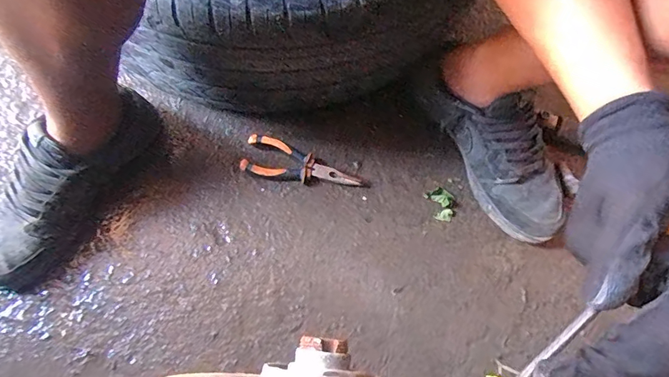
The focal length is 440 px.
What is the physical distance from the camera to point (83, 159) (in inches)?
17.74

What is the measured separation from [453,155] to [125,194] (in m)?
0.419

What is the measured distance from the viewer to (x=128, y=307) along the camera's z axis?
0.500 metres

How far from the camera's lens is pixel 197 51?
1.433ft

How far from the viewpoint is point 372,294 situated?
0.541 m

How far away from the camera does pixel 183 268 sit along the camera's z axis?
1.705 feet

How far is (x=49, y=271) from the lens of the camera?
19.32 inches

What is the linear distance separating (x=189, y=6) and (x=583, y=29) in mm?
316

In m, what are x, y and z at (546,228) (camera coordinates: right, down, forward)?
(0.245, 0.045, 0.545)

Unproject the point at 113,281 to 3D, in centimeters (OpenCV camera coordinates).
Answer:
(-25.9, 10.9, 50.5)

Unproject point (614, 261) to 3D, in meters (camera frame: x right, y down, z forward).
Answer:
(0.152, 0.039, 0.259)

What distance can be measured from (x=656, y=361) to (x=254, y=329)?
0.383m

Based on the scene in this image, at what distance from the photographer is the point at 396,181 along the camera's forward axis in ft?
1.913

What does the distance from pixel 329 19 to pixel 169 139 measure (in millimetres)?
272

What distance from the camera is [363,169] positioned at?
1.918ft

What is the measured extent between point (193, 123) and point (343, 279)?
28.1cm

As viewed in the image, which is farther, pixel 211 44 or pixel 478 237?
pixel 478 237

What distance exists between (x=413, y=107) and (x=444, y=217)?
146mm

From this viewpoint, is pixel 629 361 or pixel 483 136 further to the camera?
pixel 483 136

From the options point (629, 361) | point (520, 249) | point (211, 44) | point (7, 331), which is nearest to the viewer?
point (629, 361)

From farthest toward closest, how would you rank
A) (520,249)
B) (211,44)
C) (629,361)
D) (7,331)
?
1. (520,249)
2. (7,331)
3. (211,44)
4. (629,361)

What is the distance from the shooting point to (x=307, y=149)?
578 mm

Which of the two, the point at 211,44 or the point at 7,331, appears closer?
the point at 211,44
